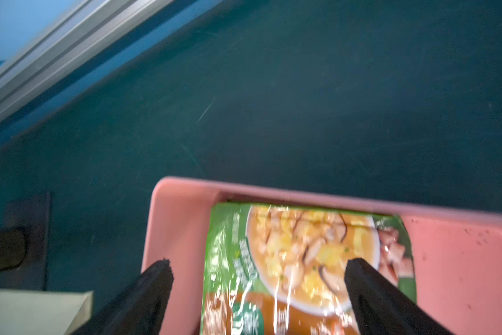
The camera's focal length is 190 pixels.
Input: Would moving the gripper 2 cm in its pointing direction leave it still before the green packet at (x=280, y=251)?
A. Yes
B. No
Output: A.
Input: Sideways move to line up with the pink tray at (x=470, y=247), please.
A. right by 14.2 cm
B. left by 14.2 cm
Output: A.
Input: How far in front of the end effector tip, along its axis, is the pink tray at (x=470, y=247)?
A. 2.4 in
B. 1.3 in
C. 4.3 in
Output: B.
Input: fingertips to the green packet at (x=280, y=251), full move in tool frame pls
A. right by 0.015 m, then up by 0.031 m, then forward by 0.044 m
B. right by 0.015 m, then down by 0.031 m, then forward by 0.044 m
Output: B.
